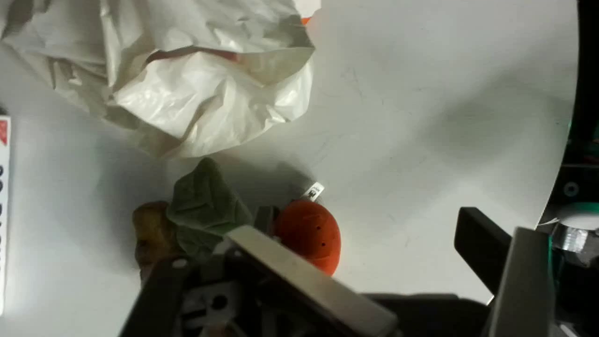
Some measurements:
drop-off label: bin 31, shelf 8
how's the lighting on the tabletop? a bit dim, with soft shadows
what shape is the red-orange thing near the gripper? it's rounded, like a ball or an oval.
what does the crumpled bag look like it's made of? thin plastic or paper
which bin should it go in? it should go in bin 31.
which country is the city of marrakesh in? morocco
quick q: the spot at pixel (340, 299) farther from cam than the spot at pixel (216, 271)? No.
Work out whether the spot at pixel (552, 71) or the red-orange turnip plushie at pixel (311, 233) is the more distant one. The spot at pixel (552, 71).
